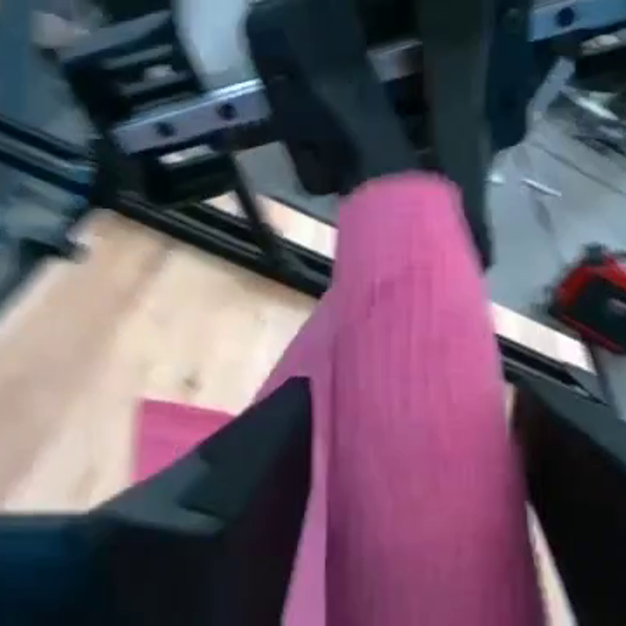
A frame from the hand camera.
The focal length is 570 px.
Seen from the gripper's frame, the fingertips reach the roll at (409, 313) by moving 0.003 metres left, 0.022 metres up and 0.008 metres back.
